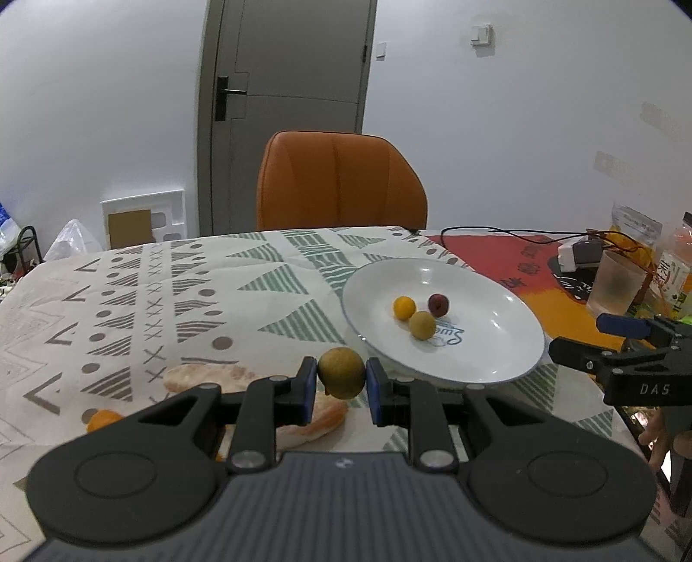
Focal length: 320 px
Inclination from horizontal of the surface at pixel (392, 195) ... 75 deg
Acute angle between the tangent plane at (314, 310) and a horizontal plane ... 0 deg
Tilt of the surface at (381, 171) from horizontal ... 71 deg
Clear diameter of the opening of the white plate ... 0.189 m
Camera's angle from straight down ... 61 deg
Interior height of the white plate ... 0.033 m
